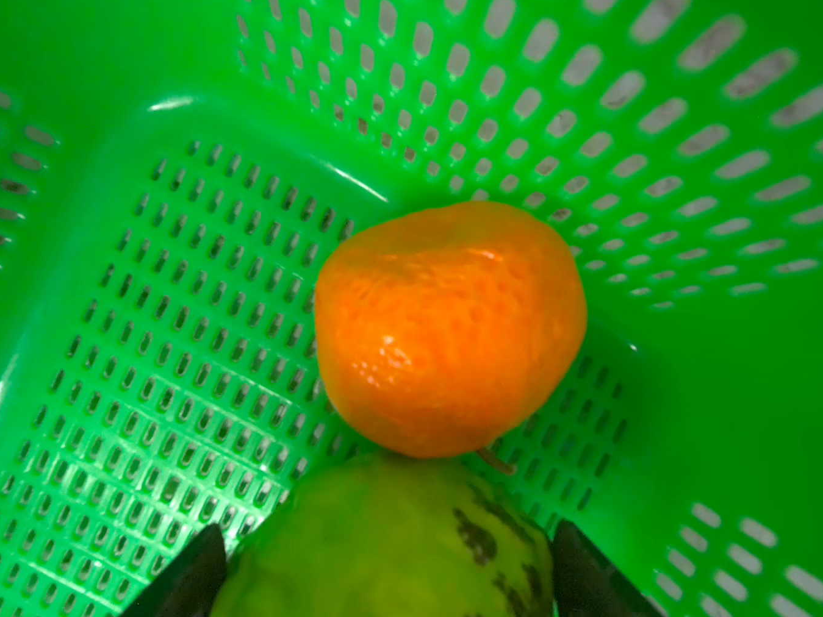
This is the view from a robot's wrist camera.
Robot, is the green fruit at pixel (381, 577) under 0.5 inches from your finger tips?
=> nope
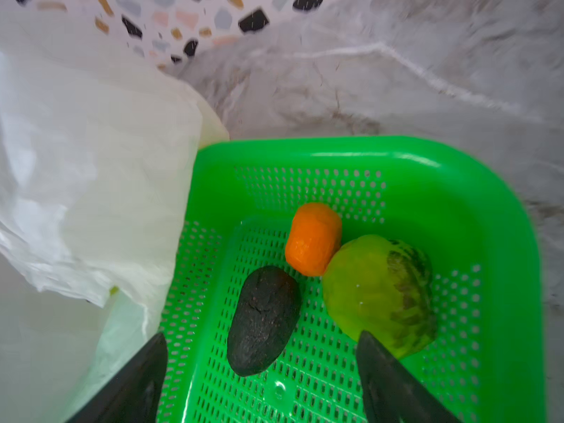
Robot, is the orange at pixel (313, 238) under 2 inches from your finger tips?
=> nope
